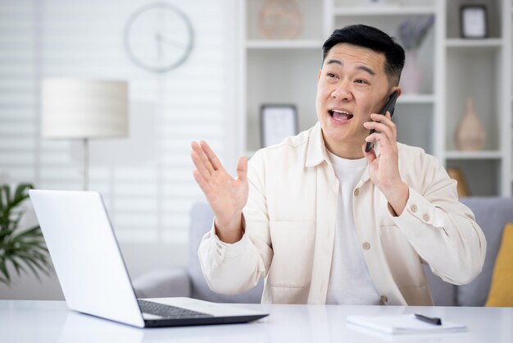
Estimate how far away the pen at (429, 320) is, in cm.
124.4
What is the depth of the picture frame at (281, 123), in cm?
391.2
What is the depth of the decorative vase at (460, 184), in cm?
380.7
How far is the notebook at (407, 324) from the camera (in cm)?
123.2
